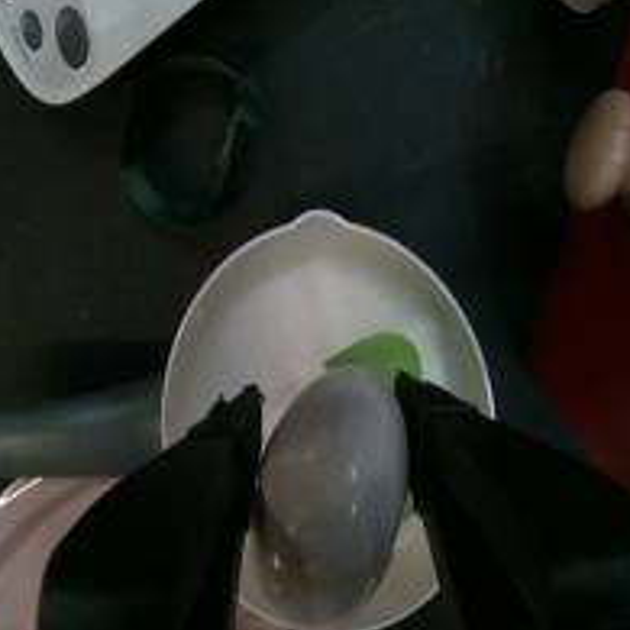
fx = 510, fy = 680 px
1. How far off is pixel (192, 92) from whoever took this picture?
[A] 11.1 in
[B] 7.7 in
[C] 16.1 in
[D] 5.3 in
[B]
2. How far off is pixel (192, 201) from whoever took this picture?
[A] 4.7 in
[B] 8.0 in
[B]
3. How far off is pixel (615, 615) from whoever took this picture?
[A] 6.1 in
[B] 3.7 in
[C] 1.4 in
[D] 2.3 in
[D]
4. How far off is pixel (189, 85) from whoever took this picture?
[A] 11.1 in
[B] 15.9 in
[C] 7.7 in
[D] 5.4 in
[C]
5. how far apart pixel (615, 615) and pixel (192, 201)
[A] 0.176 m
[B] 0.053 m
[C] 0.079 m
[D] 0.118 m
[A]
